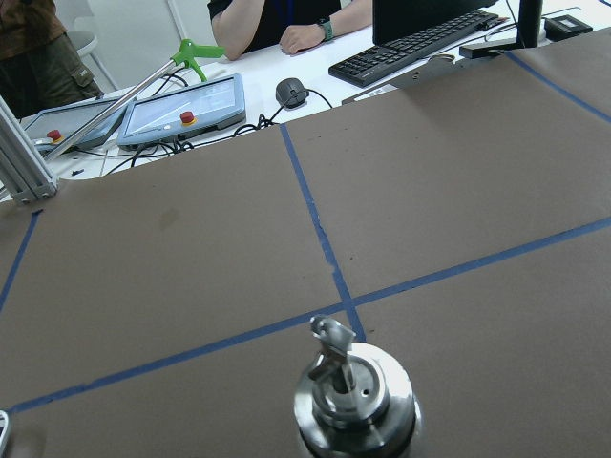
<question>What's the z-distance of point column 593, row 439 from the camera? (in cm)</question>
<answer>Estimated at 30.4 cm.</answer>
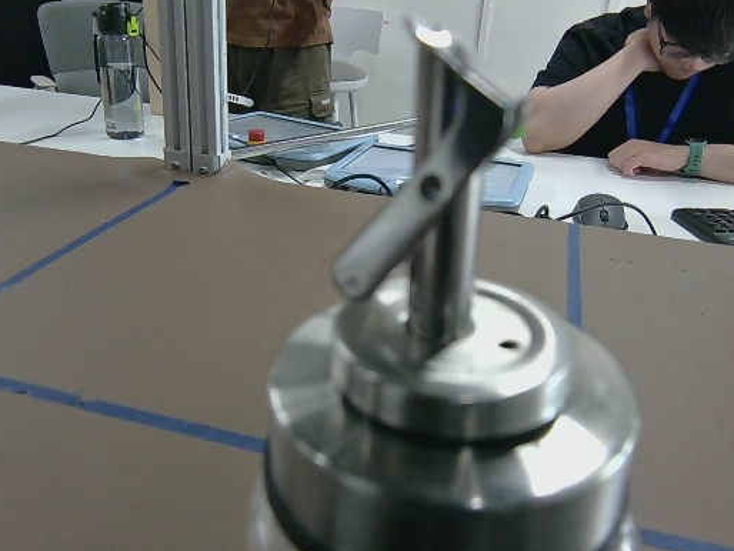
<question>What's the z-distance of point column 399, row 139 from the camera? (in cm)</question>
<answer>Estimated at 122.6 cm.</answer>
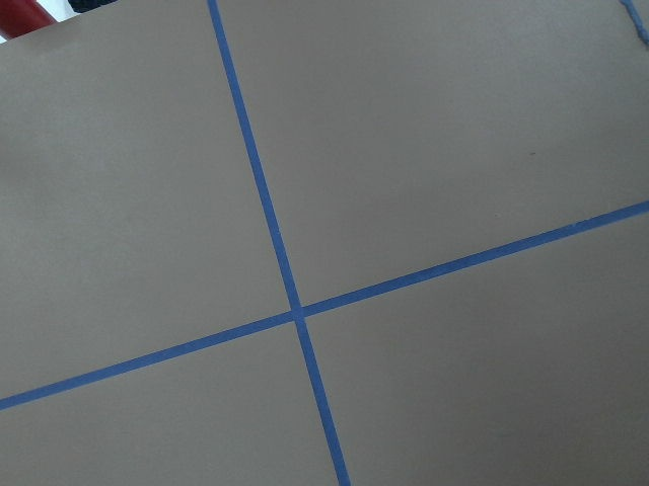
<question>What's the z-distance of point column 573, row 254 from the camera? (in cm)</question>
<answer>Estimated at 43.0 cm.</answer>
